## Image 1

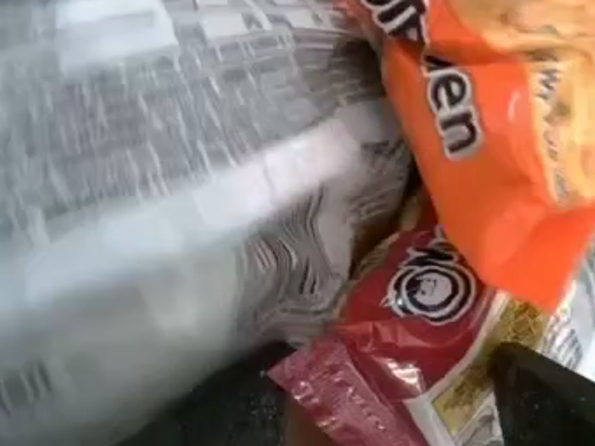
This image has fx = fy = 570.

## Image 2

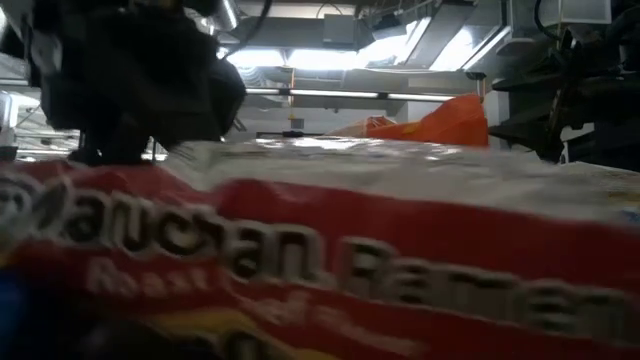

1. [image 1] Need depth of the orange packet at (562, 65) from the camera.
9.3 centimeters
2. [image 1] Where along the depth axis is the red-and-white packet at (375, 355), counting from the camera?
9.1 centimeters
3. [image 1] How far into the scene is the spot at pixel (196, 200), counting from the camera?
8.5 centimeters
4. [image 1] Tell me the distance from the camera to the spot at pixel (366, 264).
10.2 centimeters
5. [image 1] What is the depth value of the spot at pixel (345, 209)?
10.2 centimeters
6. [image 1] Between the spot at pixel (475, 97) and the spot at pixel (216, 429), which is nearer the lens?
The spot at pixel (216, 429)
